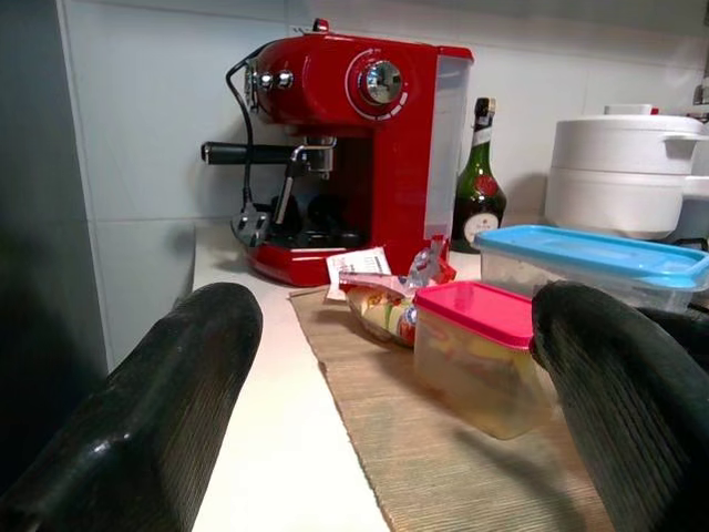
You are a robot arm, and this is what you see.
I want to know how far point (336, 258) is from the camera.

0.521 m

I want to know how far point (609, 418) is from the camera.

0.072 m

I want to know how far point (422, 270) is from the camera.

0.412 m

